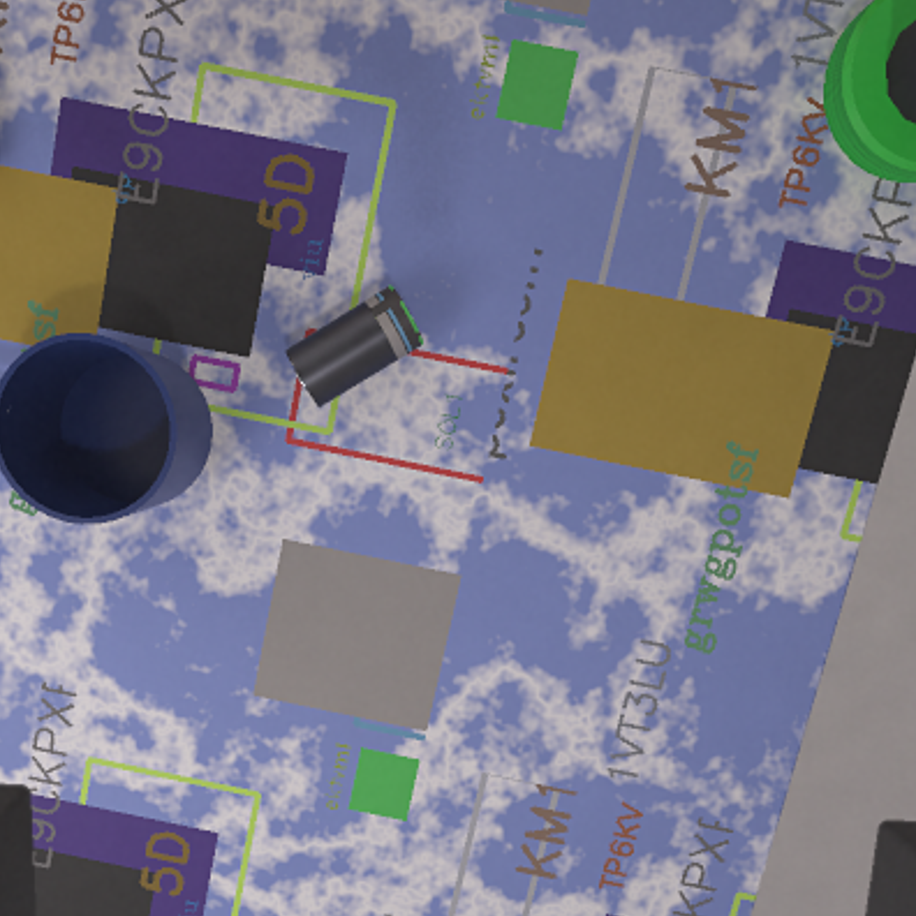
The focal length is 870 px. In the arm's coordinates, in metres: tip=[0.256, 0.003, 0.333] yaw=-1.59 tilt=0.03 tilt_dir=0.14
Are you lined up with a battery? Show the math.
Battery: pixel (355, 345)
Spot straight below the gripper: (393, 528)
Error right in the picture ≈ -0.022 m
Error up in the picture ≈ 0.091 m
Picture right, in the arm's axes = (cos(yaw), sin(yaw)) = (cos(-1.59), sin(-1.59)) = (-0.019, -1.000)
Picture up, in the arm's axes = (-sin(yaw), cos(yaw)) = (1.000, -0.019)
Move = error right × picture right + error up × picture up = -0.022 × (-0.019, -1.000) + 0.091 × (1.000, -0.019) = (0.091, 0.020) m
New position = tip + move = (0.256, 0.003) + (0.091, 0.020) = (0.347, 0.023) m
Length of the move = √(0.091² + 0.020²) = 0.093 m
Lined up (within 0.02 m)? 0.093 ≥ 0.02, so no
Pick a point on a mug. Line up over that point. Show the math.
Mug: pixel (93, 426)
Spot straight below the gripper: (393, 528)
Error right in the picture ≈ -0.159 m
Error up in the picture ≈ 0.049 m
Picture right, in the arm's axes = (cos(yaw), sin(yaw)) = (cos(-1.59), sin(-1.59)) = (-0.019, -1.000)
Picture up, in the arm's axes = (-sin(yaw), cos(yaw)) = (1.000, -0.019)
Move = error right × picture right + error up × picture up = -0.159 × (-0.019, -1.000) + 0.049 × (1.000, -0.019) = (0.052, 0.158) m
New position = tip + move = (0.256, 0.003) + (0.052, 0.158) = (0.308, 0.161) m
Length of the move = √(0.052² + 0.158²) = 0.166 m
Lined up already (within 0.02 m)? 0.166 ≥ 0.02, so no
